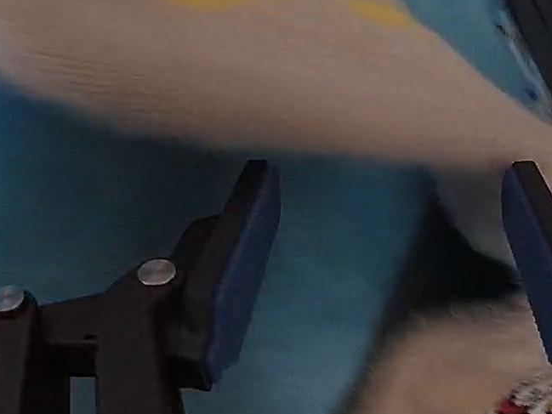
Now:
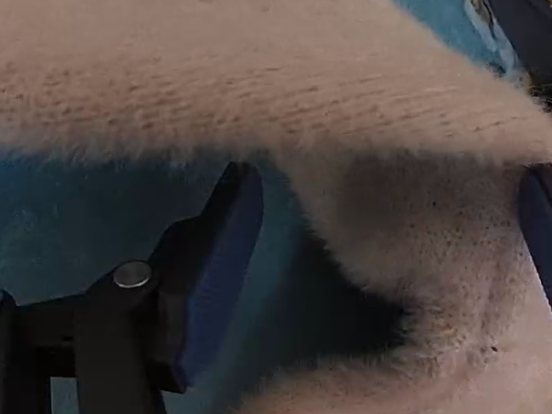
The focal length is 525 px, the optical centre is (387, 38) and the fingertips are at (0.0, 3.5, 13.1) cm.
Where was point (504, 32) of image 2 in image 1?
[536, 65]
